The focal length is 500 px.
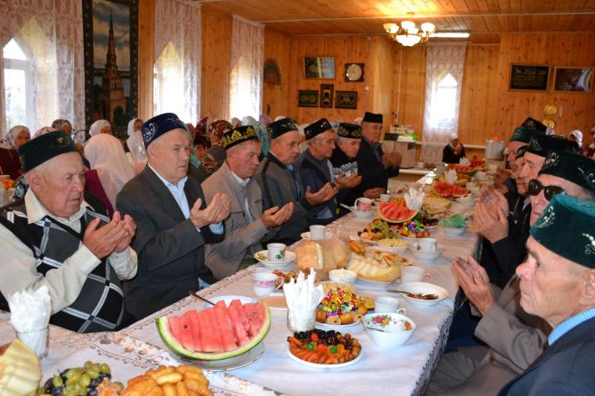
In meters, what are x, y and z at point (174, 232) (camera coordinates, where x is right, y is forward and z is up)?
(-0.65, 2.65, -0.18)

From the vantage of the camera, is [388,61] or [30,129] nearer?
[30,129]

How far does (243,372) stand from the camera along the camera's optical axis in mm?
1578

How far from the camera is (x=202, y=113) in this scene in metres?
10.7

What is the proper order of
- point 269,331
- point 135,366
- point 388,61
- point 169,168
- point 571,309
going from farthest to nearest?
1. point 388,61
2. point 169,168
3. point 269,331
4. point 135,366
5. point 571,309

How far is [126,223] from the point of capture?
2.15 m

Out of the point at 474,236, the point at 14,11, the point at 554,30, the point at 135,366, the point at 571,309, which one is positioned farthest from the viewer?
the point at 554,30

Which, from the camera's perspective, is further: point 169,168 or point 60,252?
point 169,168

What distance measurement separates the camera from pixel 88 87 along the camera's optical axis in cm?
793

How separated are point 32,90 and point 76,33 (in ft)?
3.56

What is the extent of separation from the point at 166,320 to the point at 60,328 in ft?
1.62

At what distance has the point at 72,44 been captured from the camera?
296 inches

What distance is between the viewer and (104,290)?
2.29 m

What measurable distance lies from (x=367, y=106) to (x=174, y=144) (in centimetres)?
1123

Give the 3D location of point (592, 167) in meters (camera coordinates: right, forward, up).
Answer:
(1.40, 2.32, 0.15)

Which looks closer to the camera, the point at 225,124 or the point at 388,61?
the point at 225,124

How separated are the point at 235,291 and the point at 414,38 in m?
8.29

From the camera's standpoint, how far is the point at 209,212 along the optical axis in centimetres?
264

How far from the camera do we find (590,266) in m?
1.16

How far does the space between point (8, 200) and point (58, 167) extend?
237 centimetres

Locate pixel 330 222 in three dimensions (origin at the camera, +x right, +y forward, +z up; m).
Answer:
(0.31, 4.77, -0.24)

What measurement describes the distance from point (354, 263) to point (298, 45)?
12.5 metres

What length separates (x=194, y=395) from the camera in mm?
1228
